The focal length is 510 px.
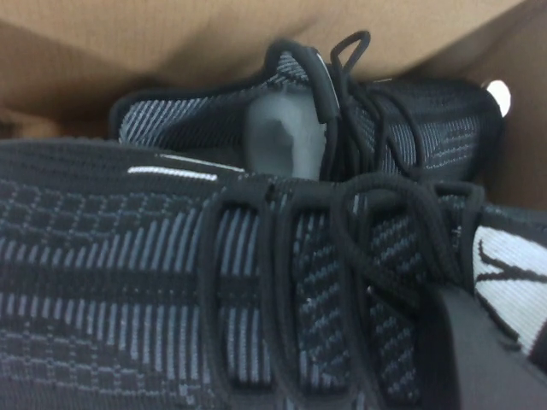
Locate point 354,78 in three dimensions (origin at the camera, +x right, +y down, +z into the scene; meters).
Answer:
(0.056, -0.089, 0.345)

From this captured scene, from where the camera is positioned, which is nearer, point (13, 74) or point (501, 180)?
point (13, 74)

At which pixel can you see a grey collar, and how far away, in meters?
[278,137], 0.274 meters

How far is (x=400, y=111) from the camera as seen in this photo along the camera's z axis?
0.29 meters

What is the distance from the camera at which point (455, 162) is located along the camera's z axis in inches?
12.55

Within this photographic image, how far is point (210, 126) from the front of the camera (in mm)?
286

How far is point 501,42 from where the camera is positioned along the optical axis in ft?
1.12

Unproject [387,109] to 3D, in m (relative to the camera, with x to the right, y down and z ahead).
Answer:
(0.065, -0.057, 0.288)

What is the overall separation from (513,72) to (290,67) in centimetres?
18.1

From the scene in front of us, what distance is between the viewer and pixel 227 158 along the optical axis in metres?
0.31

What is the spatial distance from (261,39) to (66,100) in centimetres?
11.4

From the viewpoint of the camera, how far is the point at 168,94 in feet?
0.84

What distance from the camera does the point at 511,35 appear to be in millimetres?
335

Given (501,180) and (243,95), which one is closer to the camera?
(243,95)

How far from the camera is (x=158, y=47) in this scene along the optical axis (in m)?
0.27

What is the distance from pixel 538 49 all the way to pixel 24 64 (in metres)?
0.29

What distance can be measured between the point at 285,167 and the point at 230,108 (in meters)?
0.04

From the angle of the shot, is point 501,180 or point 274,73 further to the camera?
point 501,180
